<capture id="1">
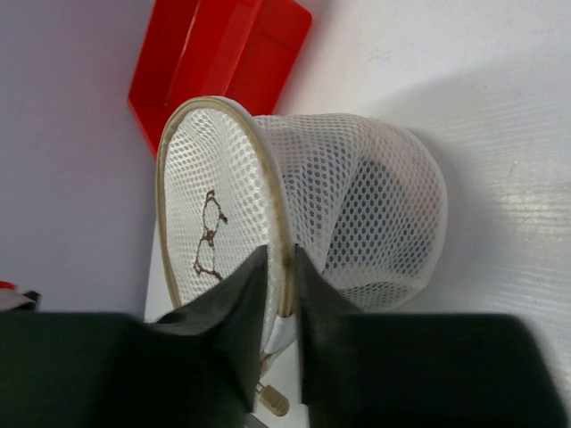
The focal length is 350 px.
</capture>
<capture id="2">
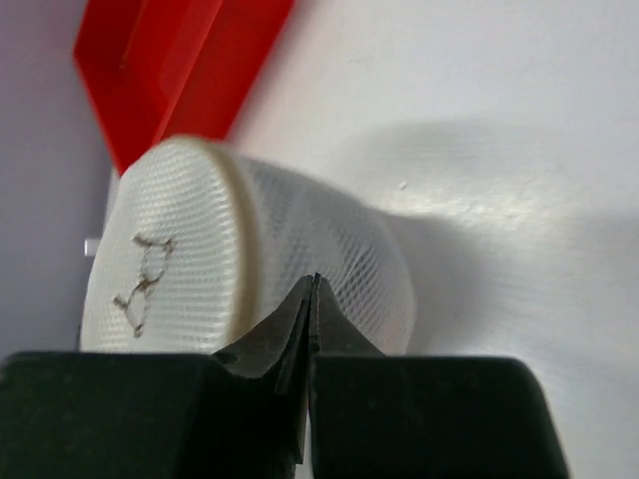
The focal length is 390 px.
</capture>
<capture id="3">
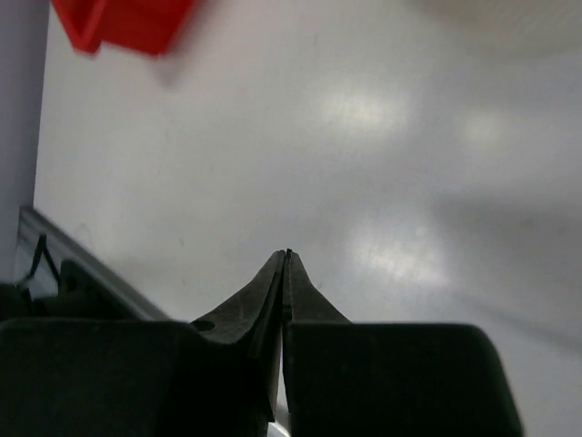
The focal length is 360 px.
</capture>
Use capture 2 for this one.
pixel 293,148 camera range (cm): 38.0
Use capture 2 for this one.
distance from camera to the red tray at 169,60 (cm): 58.5
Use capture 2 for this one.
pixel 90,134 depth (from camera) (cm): 70.5
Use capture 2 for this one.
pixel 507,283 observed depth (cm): 23.6
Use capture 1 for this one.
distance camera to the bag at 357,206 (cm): 19.6
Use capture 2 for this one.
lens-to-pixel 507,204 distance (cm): 24.1
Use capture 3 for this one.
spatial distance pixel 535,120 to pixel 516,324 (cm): 10.9
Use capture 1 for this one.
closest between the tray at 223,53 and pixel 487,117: pixel 487,117
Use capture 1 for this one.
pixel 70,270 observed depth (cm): 66.5
